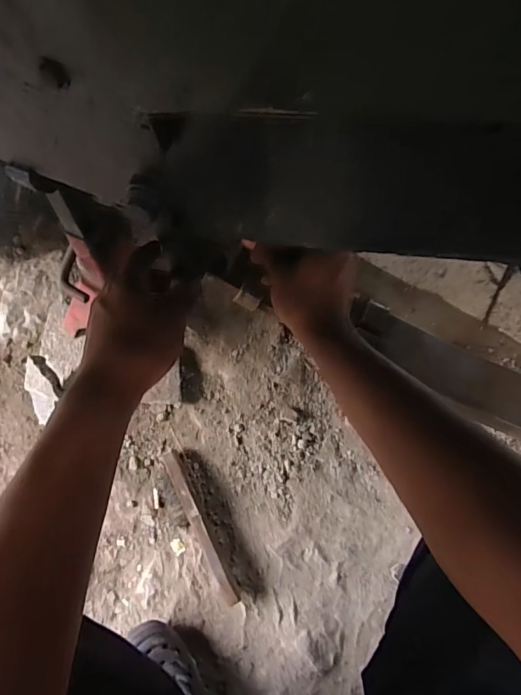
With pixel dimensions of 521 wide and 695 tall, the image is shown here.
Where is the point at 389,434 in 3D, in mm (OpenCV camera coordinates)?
(98, 65, 331)

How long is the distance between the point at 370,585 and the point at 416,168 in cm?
55.3

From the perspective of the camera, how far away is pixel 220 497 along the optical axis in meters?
0.683

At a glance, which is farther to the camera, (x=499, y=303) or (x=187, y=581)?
(x=499, y=303)

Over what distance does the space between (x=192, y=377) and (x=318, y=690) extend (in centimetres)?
47.6

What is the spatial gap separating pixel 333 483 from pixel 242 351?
254mm

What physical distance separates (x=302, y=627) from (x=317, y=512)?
0.151 metres

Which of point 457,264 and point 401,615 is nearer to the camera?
point 401,615

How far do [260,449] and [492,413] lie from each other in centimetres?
34.8

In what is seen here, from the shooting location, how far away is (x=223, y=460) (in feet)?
2.292

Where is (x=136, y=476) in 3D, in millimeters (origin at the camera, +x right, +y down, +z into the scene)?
(-195, 203, 694)

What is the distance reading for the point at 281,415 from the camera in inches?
27.80

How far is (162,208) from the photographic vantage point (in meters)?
0.357

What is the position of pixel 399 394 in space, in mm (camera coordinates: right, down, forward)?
(105, 36, 331)

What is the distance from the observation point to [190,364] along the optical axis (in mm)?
746

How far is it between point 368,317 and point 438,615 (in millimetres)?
279

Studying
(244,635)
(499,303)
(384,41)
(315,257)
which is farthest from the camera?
(499,303)

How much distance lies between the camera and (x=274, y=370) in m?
0.720

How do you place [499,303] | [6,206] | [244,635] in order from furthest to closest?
[499,303] > [6,206] > [244,635]

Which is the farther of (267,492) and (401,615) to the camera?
(267,492)

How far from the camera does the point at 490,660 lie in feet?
1.054

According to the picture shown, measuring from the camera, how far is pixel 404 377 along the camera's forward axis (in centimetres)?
33.4

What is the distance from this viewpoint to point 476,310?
760 millimetres
